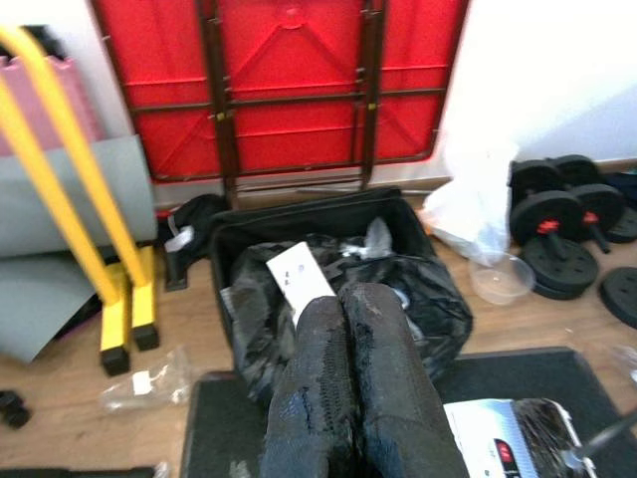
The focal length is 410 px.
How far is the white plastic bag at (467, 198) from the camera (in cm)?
115.0
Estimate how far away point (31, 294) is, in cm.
92.6
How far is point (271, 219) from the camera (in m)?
0.935
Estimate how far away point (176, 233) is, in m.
1.201
